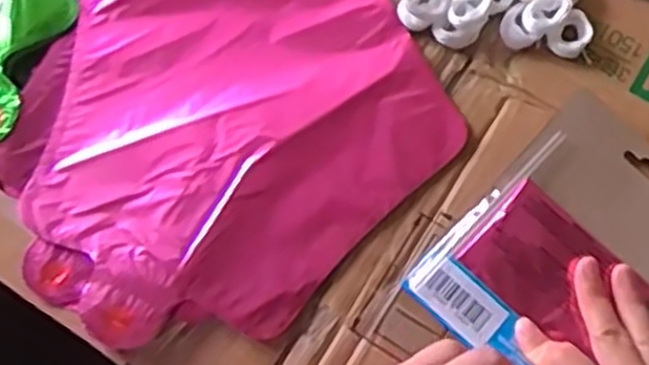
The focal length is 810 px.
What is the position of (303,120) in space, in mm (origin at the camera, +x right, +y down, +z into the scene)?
(-12, -36, 475)

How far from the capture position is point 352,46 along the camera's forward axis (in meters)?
0.485

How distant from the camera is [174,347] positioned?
0.464 m

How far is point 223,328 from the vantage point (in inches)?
18.32

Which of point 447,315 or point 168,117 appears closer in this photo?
point 447,315

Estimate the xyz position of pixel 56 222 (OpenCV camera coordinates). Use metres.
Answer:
(-0.147, 0.021, 0.480)

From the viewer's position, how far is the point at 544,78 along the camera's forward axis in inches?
18.40

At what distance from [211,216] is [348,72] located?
0.113 m

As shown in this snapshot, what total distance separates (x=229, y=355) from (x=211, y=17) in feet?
0.654

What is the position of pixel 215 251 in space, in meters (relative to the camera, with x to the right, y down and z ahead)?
(-0.058, 0.037, 0.462)

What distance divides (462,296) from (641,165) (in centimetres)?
12.5

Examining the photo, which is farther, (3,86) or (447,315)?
(3,86)

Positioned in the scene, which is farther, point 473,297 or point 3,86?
point 3,86

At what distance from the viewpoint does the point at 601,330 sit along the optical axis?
40.7 centimetres

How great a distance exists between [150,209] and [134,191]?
0.015 meters

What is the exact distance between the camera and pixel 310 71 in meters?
0.486

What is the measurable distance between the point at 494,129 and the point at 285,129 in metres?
0.121

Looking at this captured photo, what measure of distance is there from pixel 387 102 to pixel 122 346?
0.194 meters

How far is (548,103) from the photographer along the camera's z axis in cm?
46.3

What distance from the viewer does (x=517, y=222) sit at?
0.440 meters

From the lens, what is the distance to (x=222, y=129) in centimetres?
48.0
